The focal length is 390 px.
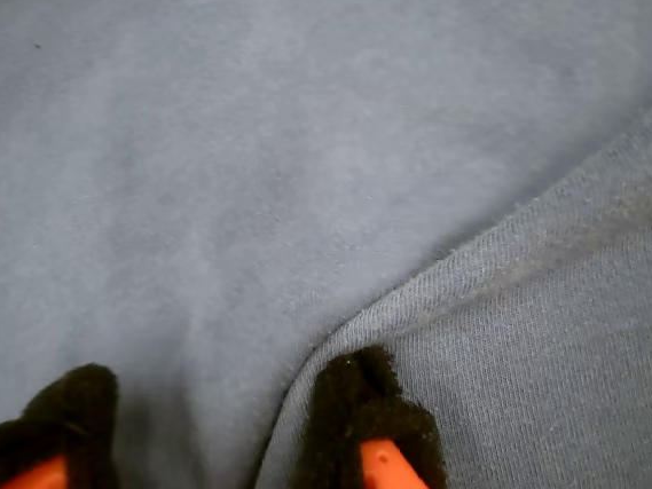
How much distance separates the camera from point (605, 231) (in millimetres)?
105

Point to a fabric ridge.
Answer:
(476,268)

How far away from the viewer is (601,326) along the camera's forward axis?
0.350 feet

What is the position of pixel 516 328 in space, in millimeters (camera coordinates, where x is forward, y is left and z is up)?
(111, -51, -22)

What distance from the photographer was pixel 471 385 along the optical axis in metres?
0.111

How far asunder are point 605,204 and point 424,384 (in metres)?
0.065

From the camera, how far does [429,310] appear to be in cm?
11.1

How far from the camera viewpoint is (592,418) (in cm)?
10.5

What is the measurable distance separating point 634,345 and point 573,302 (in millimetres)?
17

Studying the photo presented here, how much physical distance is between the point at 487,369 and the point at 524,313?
0.059 feet

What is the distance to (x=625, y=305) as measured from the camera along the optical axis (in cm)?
10.6

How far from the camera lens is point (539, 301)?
0.110m

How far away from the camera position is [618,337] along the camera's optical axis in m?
0.106

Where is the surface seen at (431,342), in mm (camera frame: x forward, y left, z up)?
(115, -30, -28)
